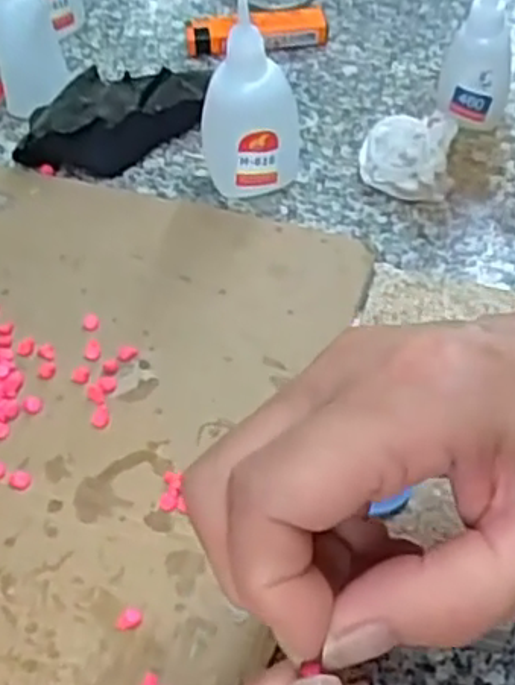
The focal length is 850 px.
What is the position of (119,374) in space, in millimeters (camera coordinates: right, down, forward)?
(-55, 13, 339)

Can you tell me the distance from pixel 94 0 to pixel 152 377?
305mm

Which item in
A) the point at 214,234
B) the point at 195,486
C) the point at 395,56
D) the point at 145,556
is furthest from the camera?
the point at 395,56

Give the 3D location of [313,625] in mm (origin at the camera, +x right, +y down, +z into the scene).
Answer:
(12, 62, 180)

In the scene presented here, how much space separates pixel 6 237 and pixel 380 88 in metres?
0.220

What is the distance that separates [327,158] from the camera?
43.5 cm

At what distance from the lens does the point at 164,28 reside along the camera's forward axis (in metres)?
0.519

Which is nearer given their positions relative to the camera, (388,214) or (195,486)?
(195,486)

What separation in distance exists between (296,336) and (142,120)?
15.1 cm

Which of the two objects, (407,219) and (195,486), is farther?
(407,219)

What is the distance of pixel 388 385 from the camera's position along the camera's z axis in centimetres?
17.0

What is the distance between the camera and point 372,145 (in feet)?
1.352

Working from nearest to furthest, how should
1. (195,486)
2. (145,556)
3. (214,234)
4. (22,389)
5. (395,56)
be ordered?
1. (195,486)
2. (145,556)
3. (22,389)
4. (214,234)
5. (395,56)

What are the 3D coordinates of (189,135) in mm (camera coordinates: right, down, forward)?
(-35, -105, 446)

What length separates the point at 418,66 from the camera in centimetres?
48.9

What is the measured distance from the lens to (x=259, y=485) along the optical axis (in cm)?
17.1

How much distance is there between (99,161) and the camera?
424mm

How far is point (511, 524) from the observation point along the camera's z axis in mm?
182

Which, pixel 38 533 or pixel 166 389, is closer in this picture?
pixel 38 533

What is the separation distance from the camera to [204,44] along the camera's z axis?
1.628 feet

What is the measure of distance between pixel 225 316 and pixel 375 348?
0.607 feet

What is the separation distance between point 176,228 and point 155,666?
207mm
